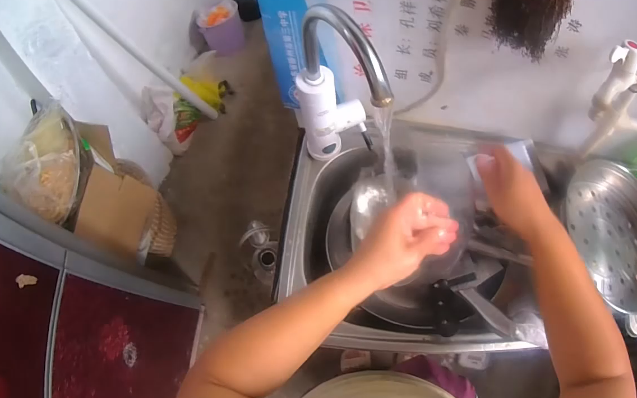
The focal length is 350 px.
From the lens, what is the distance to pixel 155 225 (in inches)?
49.47

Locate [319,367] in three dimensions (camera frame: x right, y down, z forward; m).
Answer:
(-0.023, 0.638, 1.211)

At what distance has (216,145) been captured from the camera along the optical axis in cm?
166.8

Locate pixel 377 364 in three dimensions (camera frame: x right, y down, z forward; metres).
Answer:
(0.192, 0.618, 1.173)

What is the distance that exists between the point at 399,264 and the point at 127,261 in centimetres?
98.2

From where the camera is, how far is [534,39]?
296 millimetres

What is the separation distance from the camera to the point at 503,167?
1.147 feet

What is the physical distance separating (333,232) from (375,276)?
0.955 ft

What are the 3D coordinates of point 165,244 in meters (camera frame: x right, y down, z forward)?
(-0.667, 0.201, 1.387)

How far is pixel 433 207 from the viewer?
0.357 m

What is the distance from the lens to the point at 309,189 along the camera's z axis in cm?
57.1

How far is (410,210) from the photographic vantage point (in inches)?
13.27

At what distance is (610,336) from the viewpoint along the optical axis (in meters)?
0.233

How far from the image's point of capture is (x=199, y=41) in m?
1.868

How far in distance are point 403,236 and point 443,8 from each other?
11.39 inches
